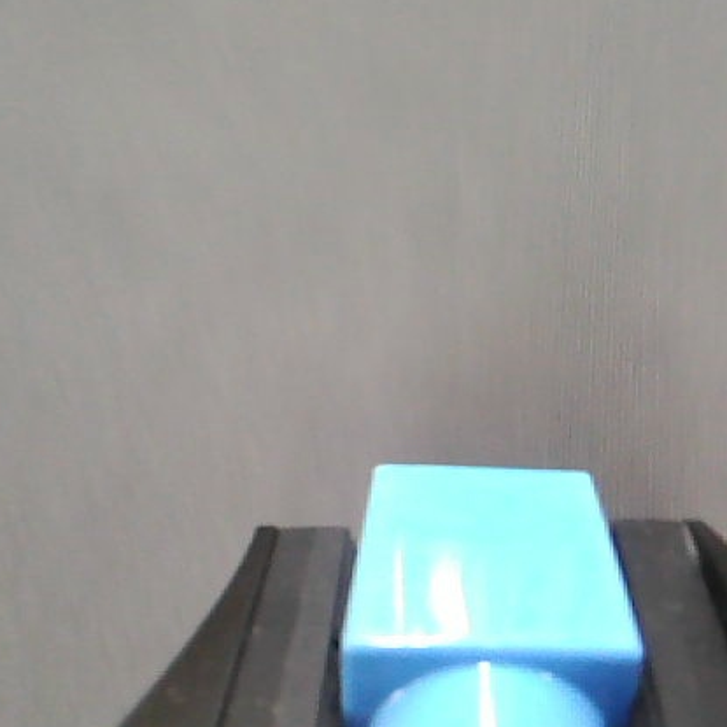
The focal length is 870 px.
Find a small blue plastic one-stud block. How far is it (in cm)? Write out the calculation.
Pixel: (494, 652)
Endpoints: (344, 634), (638, 634)
Size in the image = 638 − 344 = 294 px
True size ≈ 2.9 cm
Depth = focal length × true size / size in the image = 870 × 2.9 / 294 = 8.6 cm
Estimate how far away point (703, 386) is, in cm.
32.9
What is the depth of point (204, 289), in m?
0.364
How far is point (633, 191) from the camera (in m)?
0.381
